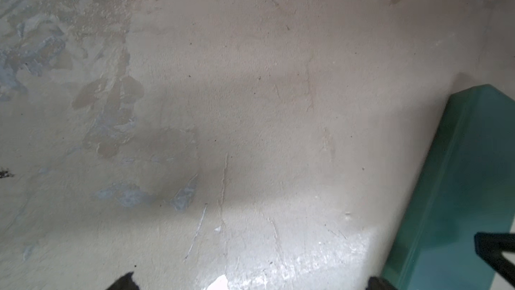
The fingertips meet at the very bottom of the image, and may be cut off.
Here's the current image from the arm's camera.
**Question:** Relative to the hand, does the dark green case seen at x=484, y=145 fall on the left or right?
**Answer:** right

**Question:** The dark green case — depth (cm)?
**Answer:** 19.0

